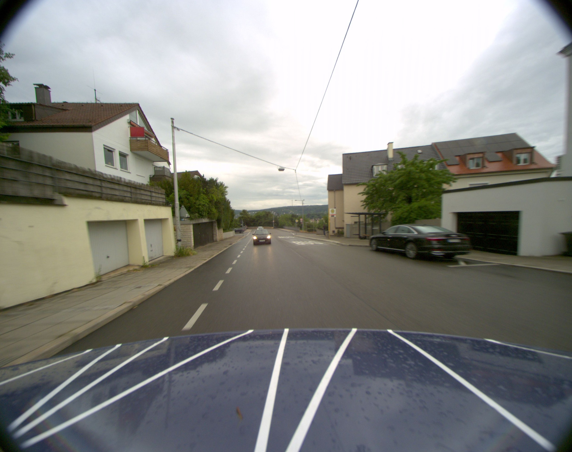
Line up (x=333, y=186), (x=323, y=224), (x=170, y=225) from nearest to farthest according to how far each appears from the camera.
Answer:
(x=170, y=225)
(x=333, y=186)
(x=323, y=224)

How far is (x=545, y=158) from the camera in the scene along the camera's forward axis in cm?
2062

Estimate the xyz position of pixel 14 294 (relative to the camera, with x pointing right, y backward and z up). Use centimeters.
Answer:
(-573, -422, -140)

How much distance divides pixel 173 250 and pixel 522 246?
57.1 feet

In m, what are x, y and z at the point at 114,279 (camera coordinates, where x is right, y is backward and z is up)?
(-6.22, -7.24, -1.86)

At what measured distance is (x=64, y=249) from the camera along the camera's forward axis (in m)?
5.42

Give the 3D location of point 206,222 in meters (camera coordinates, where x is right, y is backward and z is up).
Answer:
(-7.93, -19.68, 0.57)

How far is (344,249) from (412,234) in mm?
4922

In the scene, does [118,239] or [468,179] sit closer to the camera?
[118,239]

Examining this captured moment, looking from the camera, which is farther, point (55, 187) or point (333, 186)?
point (333, 186)

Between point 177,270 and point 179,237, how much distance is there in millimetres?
4264

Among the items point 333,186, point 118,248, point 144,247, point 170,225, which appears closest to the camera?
point 118,248

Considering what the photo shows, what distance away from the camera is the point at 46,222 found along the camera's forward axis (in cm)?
504

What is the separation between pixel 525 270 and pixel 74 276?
13500 mm

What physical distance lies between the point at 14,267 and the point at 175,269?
4.72 meters

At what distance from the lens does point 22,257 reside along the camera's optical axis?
14.6 feet

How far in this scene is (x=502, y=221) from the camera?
9.34m

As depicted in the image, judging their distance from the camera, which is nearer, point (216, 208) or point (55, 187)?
point (55, 187)

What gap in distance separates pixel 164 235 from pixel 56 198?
634 centimetres

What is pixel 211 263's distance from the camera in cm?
1026

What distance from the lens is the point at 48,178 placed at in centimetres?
532

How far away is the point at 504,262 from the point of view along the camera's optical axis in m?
7.53

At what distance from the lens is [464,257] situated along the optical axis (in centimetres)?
747
